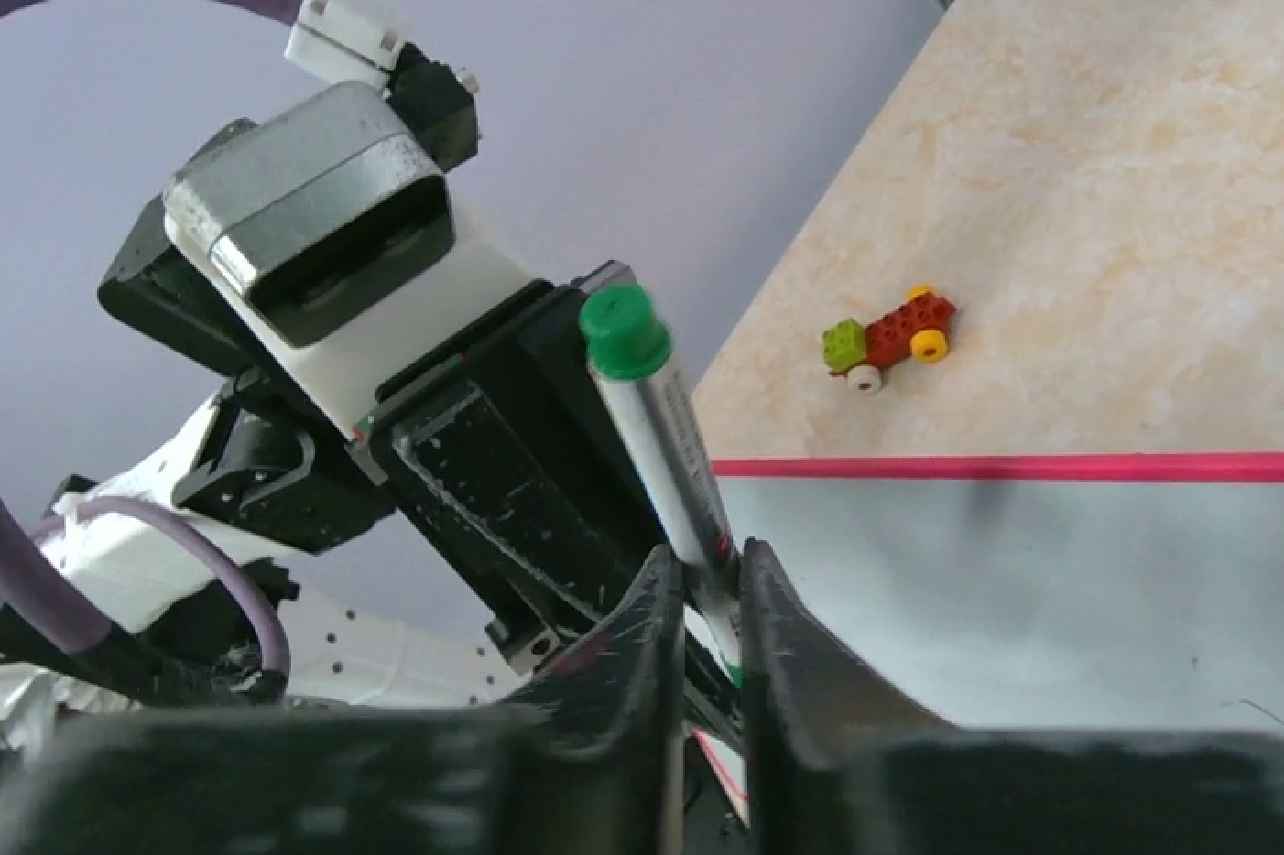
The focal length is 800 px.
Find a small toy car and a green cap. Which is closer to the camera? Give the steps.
Small toy car: pixel (861, 348), depth ≈ 64.9 cm
Green cap: pixel (623, 328), depth ≈ 9.7 cm
Comparison: 9.7 < 64.9
Closer to the camera: green cap
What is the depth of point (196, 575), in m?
0.362
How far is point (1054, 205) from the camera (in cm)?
60.8
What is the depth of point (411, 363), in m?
0.185
